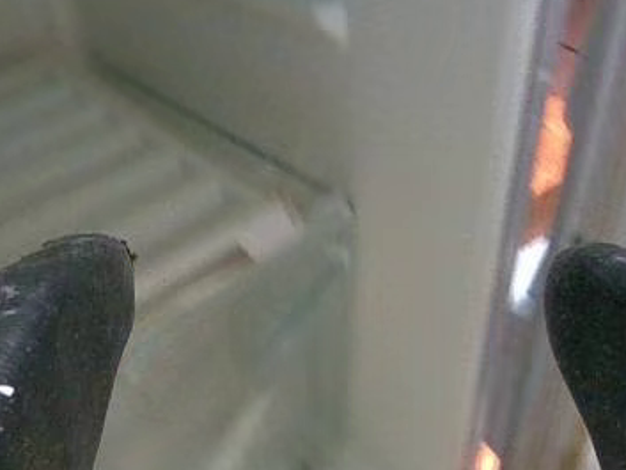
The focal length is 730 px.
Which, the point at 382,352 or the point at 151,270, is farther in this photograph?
the point at 382,352

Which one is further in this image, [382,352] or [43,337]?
[382,352]

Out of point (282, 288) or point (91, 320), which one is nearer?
point (91, 320)

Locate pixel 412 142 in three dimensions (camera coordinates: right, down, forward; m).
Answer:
(0.046, -0.043, 0.336)

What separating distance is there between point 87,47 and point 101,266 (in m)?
0.456

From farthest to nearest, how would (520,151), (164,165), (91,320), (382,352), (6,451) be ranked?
1. (382,352)
2. (164,165)
3. (520,151)
4. (91,320)
5. (6,451)

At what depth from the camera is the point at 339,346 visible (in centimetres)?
45.2

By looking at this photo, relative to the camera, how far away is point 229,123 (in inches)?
16.78

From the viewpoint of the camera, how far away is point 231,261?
0.335m

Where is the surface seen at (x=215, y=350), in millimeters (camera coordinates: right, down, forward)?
(-50, 59, 369)

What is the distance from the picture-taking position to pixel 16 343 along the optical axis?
0.066m

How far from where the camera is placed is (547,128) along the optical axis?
28.9cm

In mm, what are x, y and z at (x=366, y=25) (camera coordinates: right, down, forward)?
(24, -92, 319)

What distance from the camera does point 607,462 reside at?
0.088 meters

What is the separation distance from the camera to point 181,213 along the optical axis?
34.7 centimetres

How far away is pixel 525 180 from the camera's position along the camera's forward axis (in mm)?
308

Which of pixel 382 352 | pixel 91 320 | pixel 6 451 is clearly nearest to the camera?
pixel 6 451

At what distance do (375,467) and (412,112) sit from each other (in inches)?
11.07

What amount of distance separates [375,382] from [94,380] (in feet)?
1.253

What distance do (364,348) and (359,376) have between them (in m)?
0.029

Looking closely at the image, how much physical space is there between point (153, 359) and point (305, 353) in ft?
0.417

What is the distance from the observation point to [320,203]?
382mm

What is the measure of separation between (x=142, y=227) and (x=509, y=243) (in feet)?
0.559
